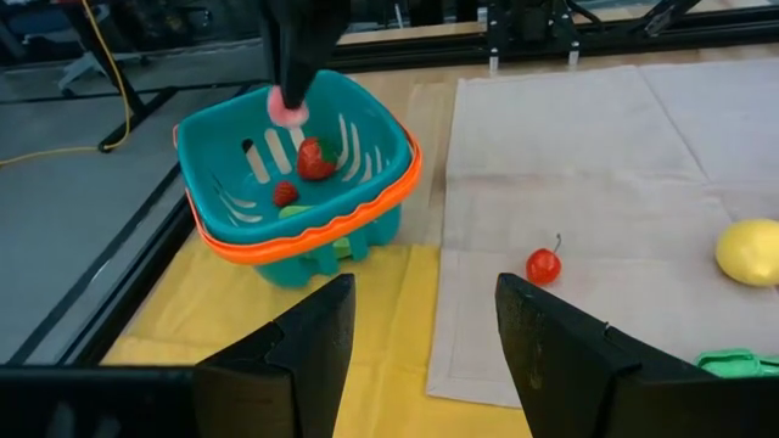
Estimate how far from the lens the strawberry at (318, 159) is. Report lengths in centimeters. Looks like 40.3 centimeters.
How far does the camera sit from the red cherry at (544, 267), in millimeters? 283 millimeters from the camera.
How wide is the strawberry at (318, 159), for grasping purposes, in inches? Just about 1.6 inches.
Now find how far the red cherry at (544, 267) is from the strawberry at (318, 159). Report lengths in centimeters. ~24.1 centimeters
